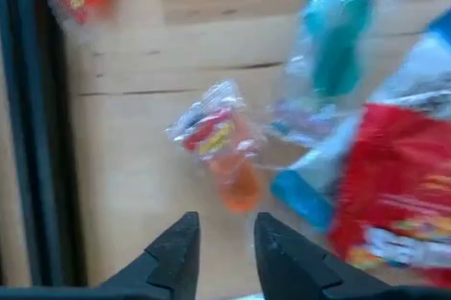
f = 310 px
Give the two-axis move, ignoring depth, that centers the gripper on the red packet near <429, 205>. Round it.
3 in to the right, 0 in up
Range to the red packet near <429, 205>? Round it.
5 in
